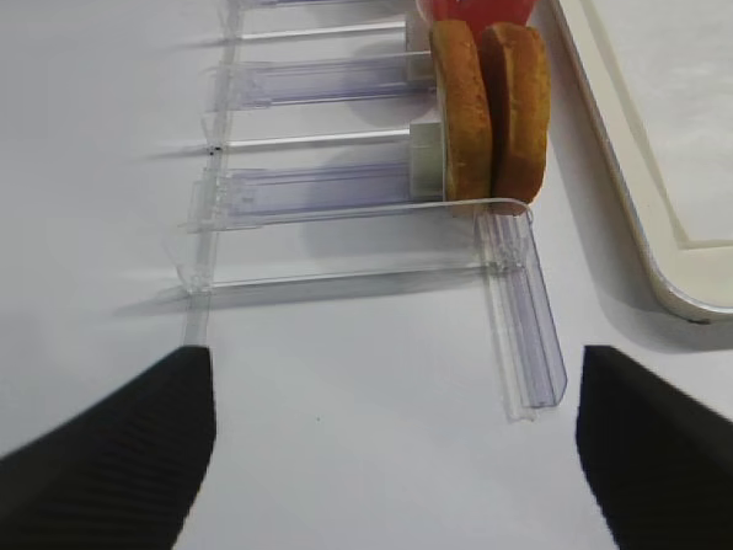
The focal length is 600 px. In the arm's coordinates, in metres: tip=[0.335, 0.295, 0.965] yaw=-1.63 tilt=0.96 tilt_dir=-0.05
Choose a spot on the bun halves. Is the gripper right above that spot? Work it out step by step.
Bun halves: at (493, 112)
Going straight down, the gripper lands at: (405, 526)
Offset right in the image ≈ 0.045 m
Offset up in the image ≈ 0.164 m
Image right, in the arm's axes = (cos(yaw), sin(yaw)) = (cos(-1.63), sin(-1.63)) = (-0.059, -0.998)
Image up, in the arm's axes = (-sin(yaw), cos(yaw)) = (0.998, -0.059)
Move = offset right × image right + offset up × image up = 0.045 × (-0.059, -0.998) + 0.164 × (0.998, -0.059) = (0.161, -0.055) m
Goal = tip + move = (0.335, 0.295) + (0.161, -0.055) = (0.496, 0.240) m
Distance to move = √(0.161² + (-0.055)²) = 0.170 m
Lined up (within 0.02 m)? 0.170 ≥ 0.02, so no
